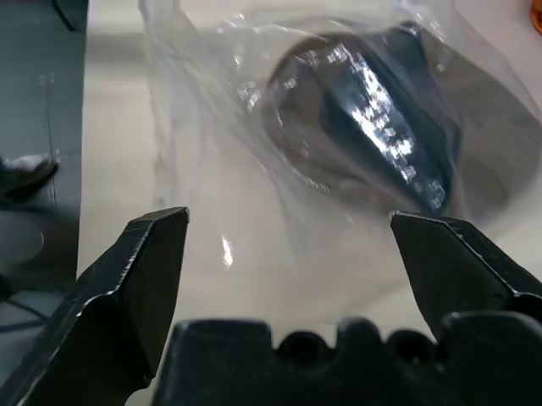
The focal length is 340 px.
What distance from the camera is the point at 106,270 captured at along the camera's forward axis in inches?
2.40

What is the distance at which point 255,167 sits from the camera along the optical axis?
281mm

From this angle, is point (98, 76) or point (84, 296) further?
point (98, 76)

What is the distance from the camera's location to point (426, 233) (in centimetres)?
8.3

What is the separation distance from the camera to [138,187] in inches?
10.51

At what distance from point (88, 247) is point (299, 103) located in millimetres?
196

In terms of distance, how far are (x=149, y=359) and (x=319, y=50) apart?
0.933ft

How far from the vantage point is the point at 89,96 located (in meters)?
0.322

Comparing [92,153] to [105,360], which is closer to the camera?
[105,360]

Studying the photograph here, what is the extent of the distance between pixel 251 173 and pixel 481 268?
8.75 inches

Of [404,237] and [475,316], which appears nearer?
[475,316]

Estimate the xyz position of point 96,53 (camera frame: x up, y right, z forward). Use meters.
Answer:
(0.161, -0.185, 0.358)

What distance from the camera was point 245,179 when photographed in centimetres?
27.3

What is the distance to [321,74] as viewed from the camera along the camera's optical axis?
276 millimetres

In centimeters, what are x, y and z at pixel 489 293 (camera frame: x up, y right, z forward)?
(-1.7, 4.3, 6.3)

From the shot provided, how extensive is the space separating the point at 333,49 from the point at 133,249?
0.882 ft

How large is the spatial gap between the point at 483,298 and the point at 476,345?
0.072ft

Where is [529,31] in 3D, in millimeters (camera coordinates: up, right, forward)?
(199, 307, 387)

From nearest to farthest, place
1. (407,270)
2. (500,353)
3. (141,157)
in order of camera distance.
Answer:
(500,353), (407,270), (141,157)

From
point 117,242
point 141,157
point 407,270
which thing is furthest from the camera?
point 141,157

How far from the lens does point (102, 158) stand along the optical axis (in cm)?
28.2

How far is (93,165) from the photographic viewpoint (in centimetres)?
27.8

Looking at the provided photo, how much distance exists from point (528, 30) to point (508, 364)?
49.4cm
